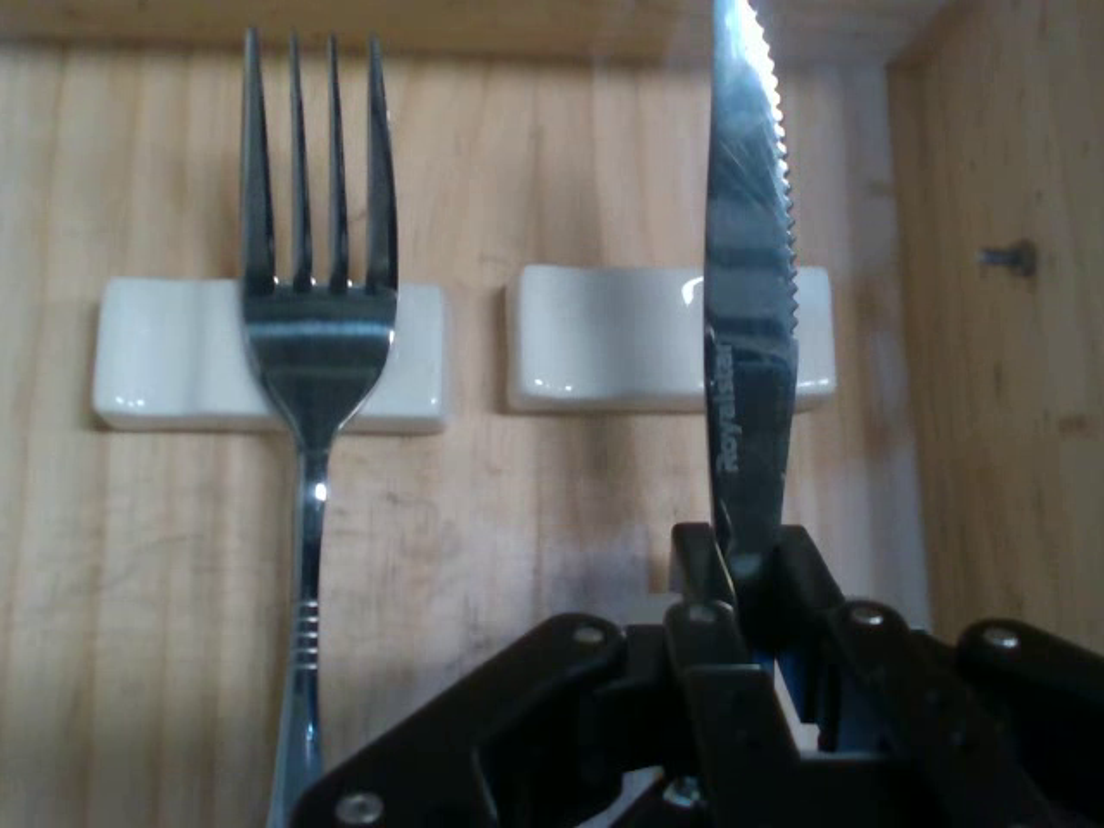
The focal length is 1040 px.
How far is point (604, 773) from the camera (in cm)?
13.4
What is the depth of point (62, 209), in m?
0.243
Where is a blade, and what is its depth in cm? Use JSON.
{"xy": [751, 330], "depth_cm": 16.8}
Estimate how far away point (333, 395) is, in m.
0.220
